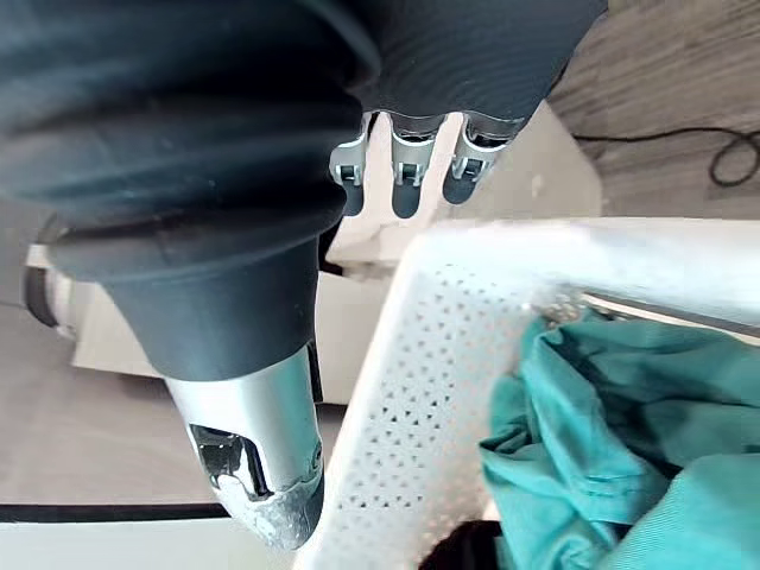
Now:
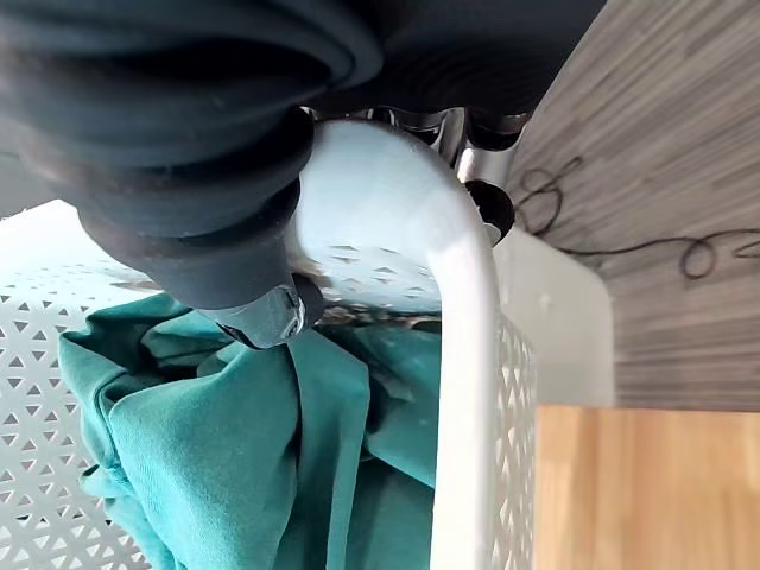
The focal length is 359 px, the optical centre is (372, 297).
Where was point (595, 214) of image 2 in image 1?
[610, 86]
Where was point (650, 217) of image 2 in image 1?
[686, 97]
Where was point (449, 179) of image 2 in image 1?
moved
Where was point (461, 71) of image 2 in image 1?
on the gripper
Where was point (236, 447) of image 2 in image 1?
out of view
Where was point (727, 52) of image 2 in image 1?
out of view
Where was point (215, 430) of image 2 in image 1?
out of view
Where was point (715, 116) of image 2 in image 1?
out of view
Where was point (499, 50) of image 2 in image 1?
on the gripper
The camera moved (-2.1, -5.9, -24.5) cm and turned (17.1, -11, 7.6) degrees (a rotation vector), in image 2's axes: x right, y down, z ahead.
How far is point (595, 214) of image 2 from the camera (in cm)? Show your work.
Match in image 1: (610, 86)
Lens distortion: small
Corrected for the turn = (610, 86) rotated by (-17.1, 11, -7.6) degrees = (655, 160)
Disparity in x = 655 - 595 = 60 px
Pixels from centre = 655 - 372 = 283 px
Depth = (focal length * move right - pixels from centre * move ahead) / disparity = (359 * (-2.1) - 283 * (-24.5)) / 60 = (-753.9 - (-6933.5)) / 60 = 6179.6 / 60 = 103.0 cm
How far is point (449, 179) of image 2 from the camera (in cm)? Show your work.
Match in image 1: it moved, so can't triangulate
Estimated depth ~ 6.9 cm
